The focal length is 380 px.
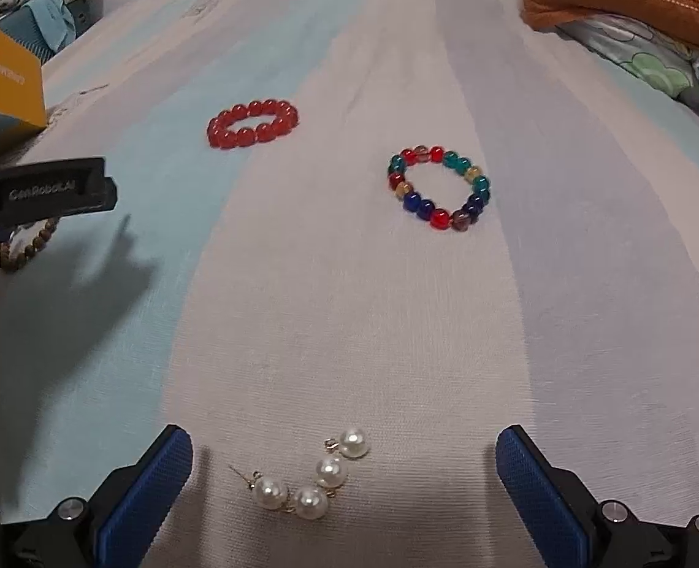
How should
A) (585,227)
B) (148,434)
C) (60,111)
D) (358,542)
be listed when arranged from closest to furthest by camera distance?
1. (358,542)
2. (148,434)
3. (585,227)
4. (60,111)

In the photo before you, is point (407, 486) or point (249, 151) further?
point (249, 151)

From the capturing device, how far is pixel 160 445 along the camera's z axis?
0.297 ft

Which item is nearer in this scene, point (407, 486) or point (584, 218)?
point (407, 486)

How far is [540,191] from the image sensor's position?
0.205m

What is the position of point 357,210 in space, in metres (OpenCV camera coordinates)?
(0.004, -0.038, 0.193)

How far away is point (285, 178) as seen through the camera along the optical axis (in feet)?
0.702

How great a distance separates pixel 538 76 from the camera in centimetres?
36.2

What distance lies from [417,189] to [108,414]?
190 mm

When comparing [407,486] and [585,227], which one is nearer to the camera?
[407,486]

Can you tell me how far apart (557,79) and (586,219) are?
0.303 m

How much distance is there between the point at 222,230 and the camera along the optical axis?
187mm

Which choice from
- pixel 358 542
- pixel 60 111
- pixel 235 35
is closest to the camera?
pixel 358 542

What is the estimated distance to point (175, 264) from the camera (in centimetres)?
17.4

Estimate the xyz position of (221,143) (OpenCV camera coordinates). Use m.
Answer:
(-0.089, -0.101, 0.243)

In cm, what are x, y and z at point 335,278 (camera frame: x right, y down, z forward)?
(-0.6, -0.3, 16.6)

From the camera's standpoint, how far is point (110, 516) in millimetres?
57

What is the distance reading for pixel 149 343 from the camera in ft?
0.482

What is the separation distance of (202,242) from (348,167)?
3.76 inches

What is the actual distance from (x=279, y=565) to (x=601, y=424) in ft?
0.439

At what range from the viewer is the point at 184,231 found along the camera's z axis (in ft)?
0.618

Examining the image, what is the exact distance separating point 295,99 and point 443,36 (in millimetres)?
310

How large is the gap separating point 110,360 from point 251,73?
332 millimetres
